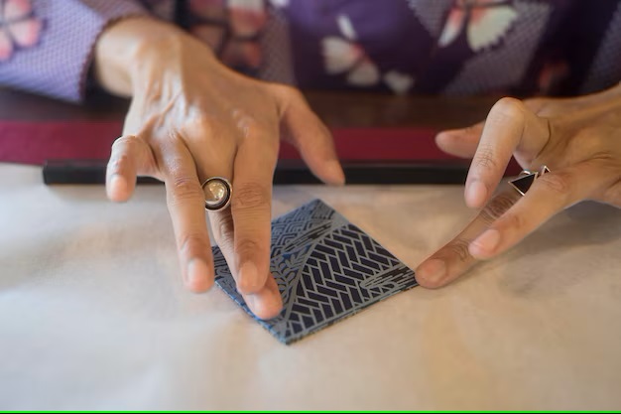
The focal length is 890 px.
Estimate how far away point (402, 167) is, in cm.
47.9
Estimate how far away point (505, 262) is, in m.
0.436
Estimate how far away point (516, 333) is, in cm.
39.9
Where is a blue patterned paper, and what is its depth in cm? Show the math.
Pixel: (320, 271)
Opposite edges: (215, 281), (410, 269)
Apparent span = √((410 - 215)² + (281 - 269)²) = 195 px
Physical span ≈ 9.3 cm
Distance from the camera = focal length · physical span / apparent span = 890 · 9.3 / 195 = 42.4 cm
